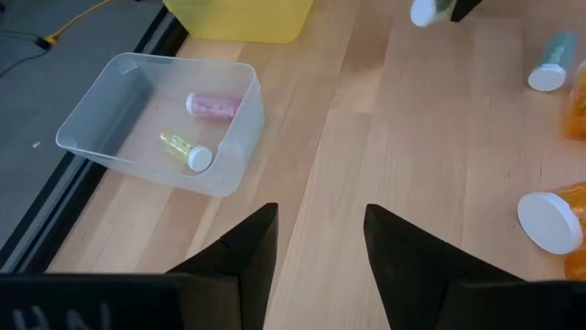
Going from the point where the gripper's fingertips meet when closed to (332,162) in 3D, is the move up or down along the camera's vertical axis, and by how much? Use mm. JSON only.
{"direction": "up", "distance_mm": 25}

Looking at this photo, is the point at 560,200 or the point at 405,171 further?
the point at 405,171

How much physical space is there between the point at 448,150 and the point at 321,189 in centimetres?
12.7

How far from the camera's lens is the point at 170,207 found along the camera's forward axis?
310 mm

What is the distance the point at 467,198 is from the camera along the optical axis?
0.260m

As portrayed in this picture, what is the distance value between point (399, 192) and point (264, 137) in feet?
0.505

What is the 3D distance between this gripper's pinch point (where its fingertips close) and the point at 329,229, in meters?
0.166

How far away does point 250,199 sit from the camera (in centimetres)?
29.8

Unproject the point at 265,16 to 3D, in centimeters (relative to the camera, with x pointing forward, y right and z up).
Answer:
(36.2, -3.6, 18.6)

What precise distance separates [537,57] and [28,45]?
11.154 feet

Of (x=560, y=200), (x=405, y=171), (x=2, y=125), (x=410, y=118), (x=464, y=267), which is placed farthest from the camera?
(x=2, y=125)

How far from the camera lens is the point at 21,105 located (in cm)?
209.6

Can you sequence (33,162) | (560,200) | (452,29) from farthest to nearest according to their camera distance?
(33,162) > (452,29) > (560,200)

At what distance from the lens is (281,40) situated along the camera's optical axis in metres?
0.392

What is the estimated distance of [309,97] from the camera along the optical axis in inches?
13.58

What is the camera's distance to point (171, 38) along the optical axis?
1.365ft

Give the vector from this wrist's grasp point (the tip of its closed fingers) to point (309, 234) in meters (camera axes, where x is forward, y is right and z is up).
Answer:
(0.162, 0.002, -0.041)

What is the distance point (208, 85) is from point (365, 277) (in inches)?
10.24

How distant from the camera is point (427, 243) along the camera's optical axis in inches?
2.92

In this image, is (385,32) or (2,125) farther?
(2,125)

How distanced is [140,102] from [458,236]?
387mm

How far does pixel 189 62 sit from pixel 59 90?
2.418 metres

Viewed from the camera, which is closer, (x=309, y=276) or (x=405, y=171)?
(x=309, y=276)

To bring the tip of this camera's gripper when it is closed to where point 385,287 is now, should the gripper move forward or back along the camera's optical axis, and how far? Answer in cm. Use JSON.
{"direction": "back", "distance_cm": 2.2}

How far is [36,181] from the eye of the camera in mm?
1730

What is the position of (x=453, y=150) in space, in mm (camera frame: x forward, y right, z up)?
(282, 151, 17)

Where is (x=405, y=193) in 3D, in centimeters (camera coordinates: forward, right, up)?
(27.2, 10.1, -2.4)
